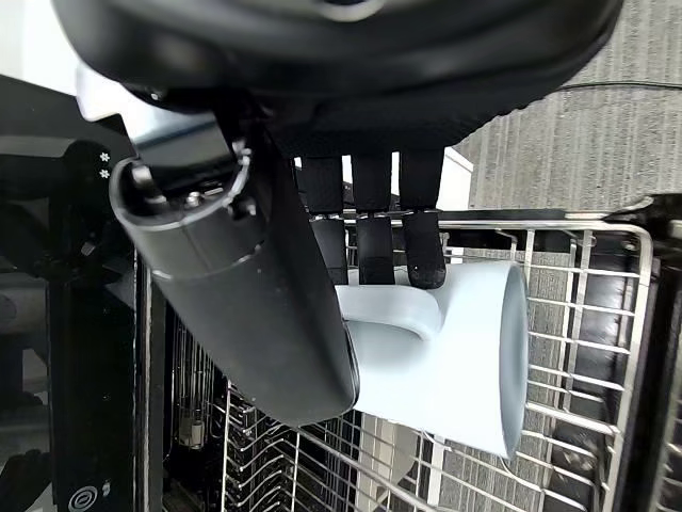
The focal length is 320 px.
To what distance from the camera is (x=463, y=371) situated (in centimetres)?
12.8

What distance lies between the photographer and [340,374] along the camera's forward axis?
83 mm

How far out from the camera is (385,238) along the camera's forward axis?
0.152m

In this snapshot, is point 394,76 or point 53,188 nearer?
point 394,76

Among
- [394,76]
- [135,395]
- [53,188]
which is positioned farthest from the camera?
[135,395]

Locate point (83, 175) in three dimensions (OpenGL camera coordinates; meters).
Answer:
(-0.142, 0.050, -0.178)

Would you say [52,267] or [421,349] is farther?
[52,267]

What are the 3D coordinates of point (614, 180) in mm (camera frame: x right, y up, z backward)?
(503, 155, -589)

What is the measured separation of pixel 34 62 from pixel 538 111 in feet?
2.632

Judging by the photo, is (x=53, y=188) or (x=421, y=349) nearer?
(x=421, y=349)

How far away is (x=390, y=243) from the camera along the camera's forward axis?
153 mm

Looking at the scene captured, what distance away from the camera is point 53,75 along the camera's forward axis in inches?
6.44

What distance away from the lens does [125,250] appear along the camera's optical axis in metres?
0.200

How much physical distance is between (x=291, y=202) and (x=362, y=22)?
0.101 ft

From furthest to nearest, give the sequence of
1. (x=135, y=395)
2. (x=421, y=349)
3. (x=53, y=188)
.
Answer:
(x=135, y=395), (x=53, y=188), (x=421, y=349)

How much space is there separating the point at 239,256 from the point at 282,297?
0.012m

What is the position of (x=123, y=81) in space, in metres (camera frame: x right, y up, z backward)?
(-0.031, 0.027, -0.047)

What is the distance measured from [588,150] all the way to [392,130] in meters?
0.734

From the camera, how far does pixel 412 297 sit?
0.130m

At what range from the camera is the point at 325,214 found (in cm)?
15.3

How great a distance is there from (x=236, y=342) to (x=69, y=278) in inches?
6.70

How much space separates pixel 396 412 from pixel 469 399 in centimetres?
3.3

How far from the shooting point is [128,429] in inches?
8.43
